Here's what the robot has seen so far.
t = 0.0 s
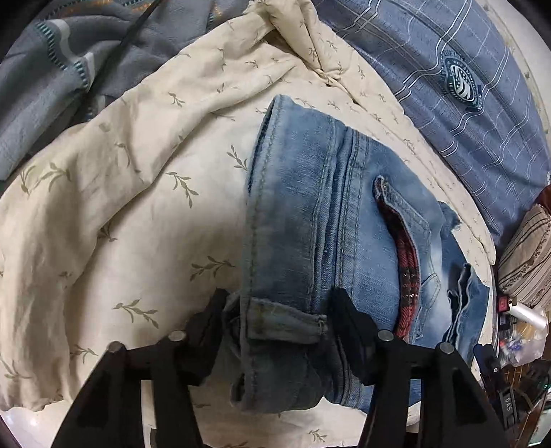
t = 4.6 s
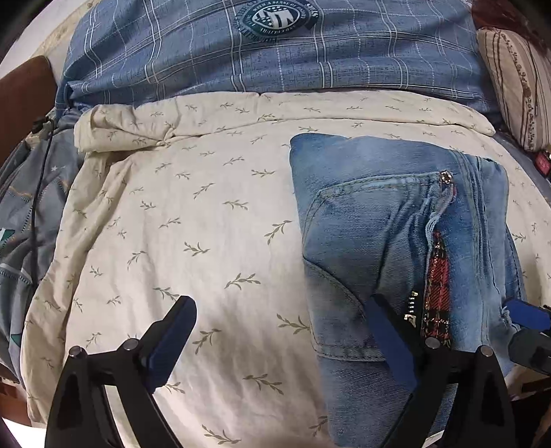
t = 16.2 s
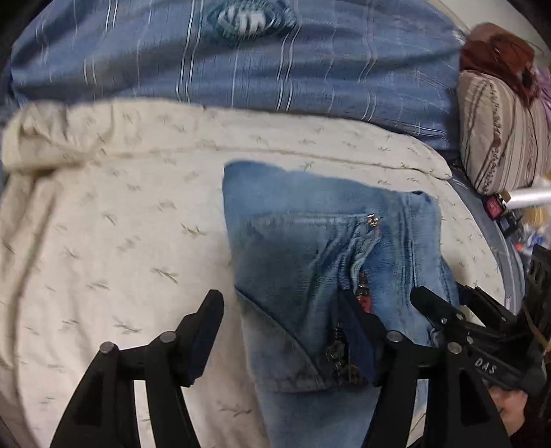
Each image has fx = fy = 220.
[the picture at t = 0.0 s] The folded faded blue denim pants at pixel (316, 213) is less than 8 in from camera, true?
Yes.
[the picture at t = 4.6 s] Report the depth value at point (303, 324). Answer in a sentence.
From the look of it, point (303, 324) is 5.5 in from the camera.
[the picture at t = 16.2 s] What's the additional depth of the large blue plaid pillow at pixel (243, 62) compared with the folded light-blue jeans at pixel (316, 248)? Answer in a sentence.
Relative to the camera, the large blue plaid pillow at pixel (243, 62) is deeper than the folded light-blue jeans at pixel (316, 248) by 5.8 in.
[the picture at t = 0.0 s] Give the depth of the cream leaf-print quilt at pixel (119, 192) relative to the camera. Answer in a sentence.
The cream leaf-print quilt at pixel (119, 192) sits 3.5 in from the camera.
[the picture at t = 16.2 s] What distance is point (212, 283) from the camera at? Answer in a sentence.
The z-distance from the camera to point (212, 283) is 6.6 in.
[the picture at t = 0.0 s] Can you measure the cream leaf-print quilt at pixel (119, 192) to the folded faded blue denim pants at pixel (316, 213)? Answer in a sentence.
A straight line from the cream leaf-print quilt at pixel (119, 192) to the folded faded blue denim pants at pixel (316, 213) would be 3.9 in long.
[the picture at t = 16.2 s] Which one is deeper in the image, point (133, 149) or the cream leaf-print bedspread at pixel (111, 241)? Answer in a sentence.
Depth comparison of the cream leaf-print bedspread at pixel (111, 241) and point (133, 149): the farther is point (133, 149).
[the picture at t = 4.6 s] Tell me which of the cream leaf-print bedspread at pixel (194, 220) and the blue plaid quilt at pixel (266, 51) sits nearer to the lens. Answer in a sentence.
Comparing the cream leaf-print bedspread at pixel (194, 220) with the blue plaid quilt at pixel (266, 51), the nearer to the camera is the cream leaf-print bedspread.
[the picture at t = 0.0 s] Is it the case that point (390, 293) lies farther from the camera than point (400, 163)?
No.
